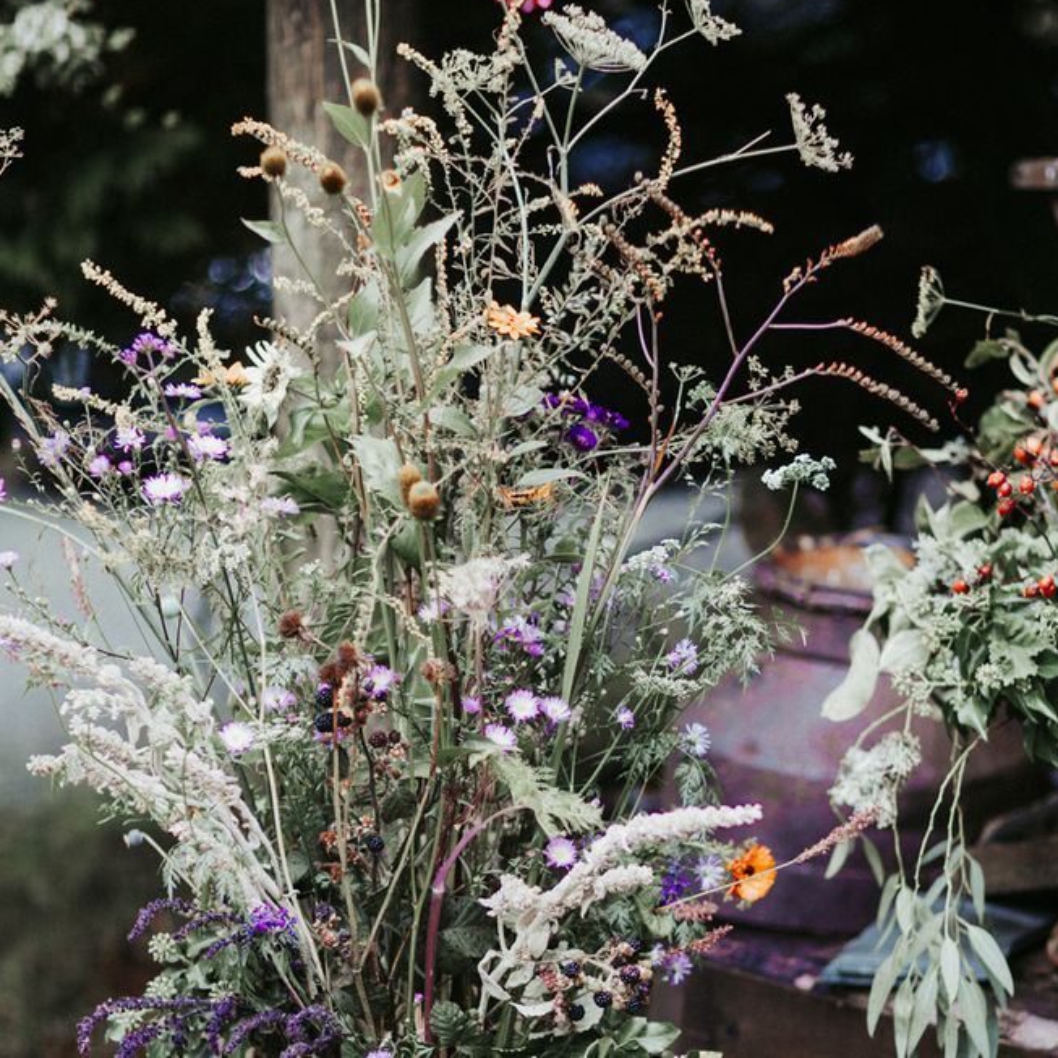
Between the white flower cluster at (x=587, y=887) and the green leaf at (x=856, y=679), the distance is 0.51 m.
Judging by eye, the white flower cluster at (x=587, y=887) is 1.13 m from the camera.
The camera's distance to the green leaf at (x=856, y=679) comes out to 1.60 m.
